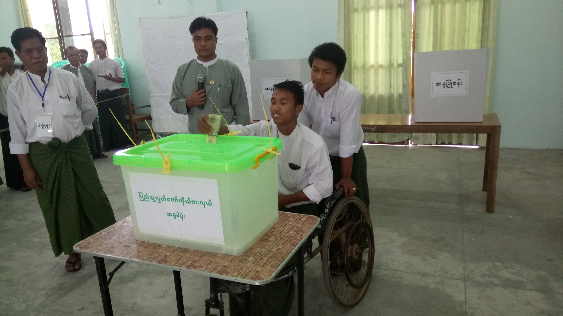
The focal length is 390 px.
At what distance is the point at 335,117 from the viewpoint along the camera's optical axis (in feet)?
6.37

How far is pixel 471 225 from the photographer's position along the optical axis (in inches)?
102

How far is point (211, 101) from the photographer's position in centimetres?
223

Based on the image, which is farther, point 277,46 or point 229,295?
point 277,46

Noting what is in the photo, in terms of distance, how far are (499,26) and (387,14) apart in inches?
44.8

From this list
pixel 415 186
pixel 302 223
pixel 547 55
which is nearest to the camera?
pixel 302 223

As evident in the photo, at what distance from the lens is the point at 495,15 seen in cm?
397

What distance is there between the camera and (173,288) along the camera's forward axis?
6.66 ft

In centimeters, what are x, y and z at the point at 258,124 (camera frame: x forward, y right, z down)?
(184, -11, -16)

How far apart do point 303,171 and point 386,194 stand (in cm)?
179

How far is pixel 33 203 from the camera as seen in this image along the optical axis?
3414mm

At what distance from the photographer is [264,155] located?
3.58 feet

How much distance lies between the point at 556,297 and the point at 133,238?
1.85 metres

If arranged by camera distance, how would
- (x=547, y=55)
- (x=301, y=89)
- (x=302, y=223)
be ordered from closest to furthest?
(x=302, y=223)
(x=301, y=89)
(x=547, y=55)

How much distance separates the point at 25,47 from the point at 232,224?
62.6 inches

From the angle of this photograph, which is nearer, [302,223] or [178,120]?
[302,223]

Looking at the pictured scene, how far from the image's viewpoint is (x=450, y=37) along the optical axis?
4.19 meters

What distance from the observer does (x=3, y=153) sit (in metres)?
3.74

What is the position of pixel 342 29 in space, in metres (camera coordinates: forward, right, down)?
(4.54, 0.70, -1.49)

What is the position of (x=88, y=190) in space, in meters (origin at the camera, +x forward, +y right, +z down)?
(2.24, -1.10, 0.19)

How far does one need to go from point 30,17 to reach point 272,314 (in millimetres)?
7156

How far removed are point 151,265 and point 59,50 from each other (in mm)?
6706

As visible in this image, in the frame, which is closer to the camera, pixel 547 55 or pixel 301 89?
pixel 301 89
